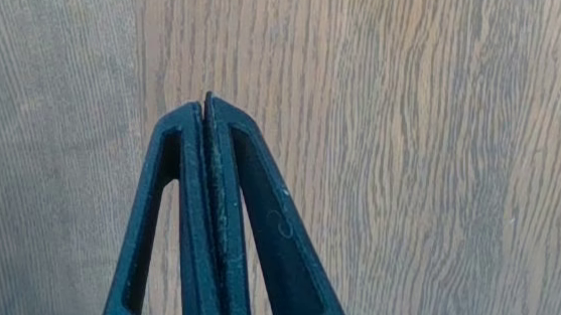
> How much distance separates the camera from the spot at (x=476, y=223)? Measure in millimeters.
About 500 mm.
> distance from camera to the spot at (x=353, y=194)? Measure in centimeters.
Its depth is about 47.3 cm.
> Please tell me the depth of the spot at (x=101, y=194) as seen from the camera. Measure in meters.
Estimated at 0.438 m.
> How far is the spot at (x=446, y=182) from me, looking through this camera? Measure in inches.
Looks like 19.0 in.
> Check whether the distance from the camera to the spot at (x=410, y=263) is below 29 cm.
No.
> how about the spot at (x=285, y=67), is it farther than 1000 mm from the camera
No.
